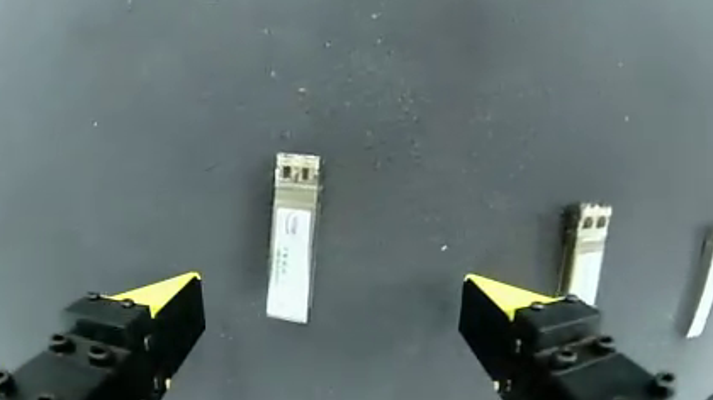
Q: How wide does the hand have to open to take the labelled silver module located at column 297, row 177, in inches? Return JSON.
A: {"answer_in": 0.5}
